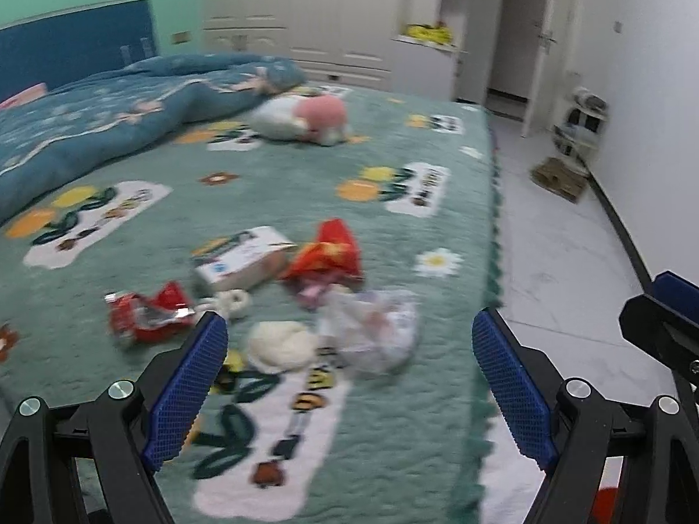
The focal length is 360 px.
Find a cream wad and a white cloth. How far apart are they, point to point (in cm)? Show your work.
Cream wad: at (281, 341), depth ~ 37.3 cm
White cloth: at (505, 509), depth ~ 60.3 cm
Difference across the image ~ 71.9 cm
Depth difference = 60.3 - 37.3 = 23.0 cm
Total distance = sqrt(difference across the image**2 + depth difference**2) = sqrt(71.9**2 + 23.0**2) = 75.5 cm
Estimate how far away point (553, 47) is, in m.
2.719
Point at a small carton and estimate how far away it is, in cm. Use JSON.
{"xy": [241, 257], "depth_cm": 46.6}
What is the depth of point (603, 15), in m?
2.132
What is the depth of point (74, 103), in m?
1.021
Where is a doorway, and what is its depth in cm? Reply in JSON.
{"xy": [519, 20], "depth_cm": 370.4}
